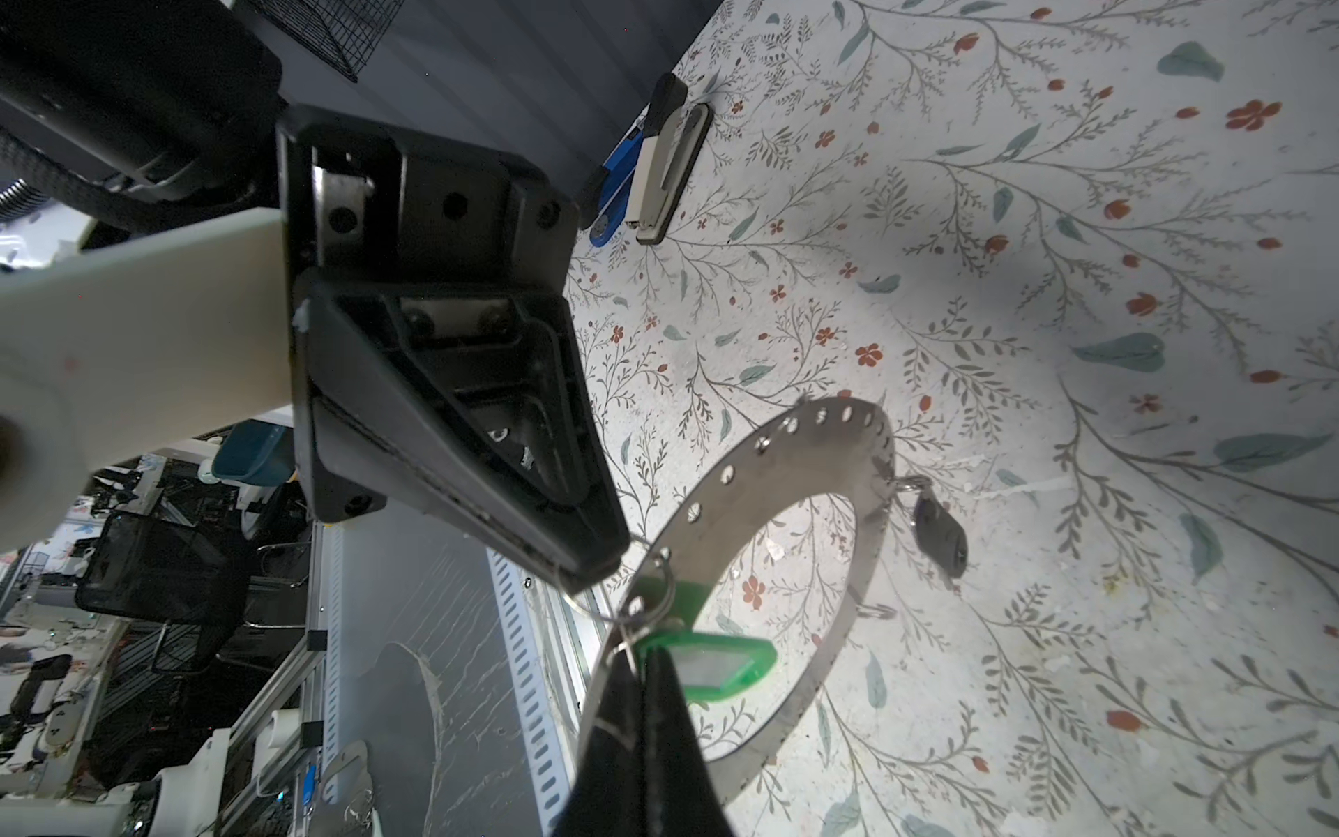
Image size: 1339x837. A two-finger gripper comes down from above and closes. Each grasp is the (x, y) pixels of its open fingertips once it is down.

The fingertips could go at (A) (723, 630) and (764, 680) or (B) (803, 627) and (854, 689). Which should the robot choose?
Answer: B

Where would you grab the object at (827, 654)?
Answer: [[789, 658], [837, 710]]

